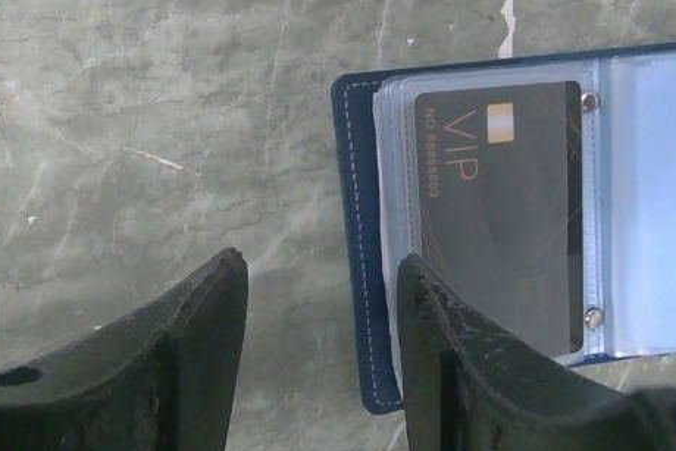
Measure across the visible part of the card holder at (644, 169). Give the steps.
Actual span ~ 9.9 cm
Opposite edges: (633, 48), (663, 353)
Span in the image = sqrt((663 - 633)**2 + (353 - 48)**2) = 306 px
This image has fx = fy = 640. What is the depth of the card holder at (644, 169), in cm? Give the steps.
Distance from the camera = focal length * actual span / span in the image = 640 * 9.9 / 306 = 20.7 cm
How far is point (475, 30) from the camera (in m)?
0.190
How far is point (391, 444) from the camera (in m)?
0.204
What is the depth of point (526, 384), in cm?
7.5
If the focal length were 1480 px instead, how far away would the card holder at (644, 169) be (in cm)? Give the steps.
Distance from the camera = focal length * actual span / span in the image = 1480 * 9.9 / 306 = 47.9 cm
